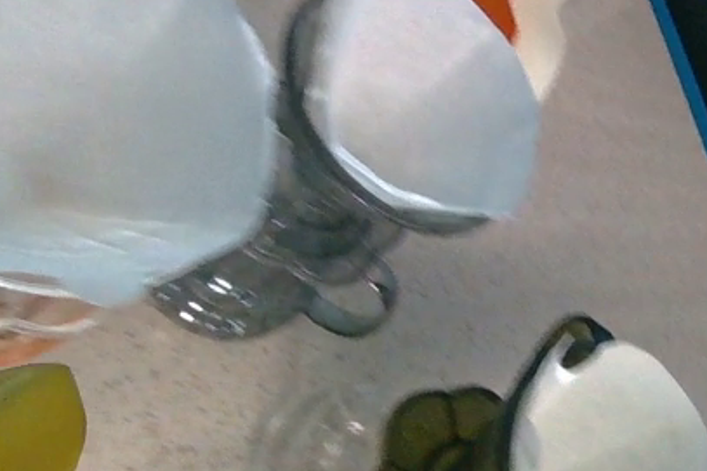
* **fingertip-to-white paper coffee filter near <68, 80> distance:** 159 millimeters
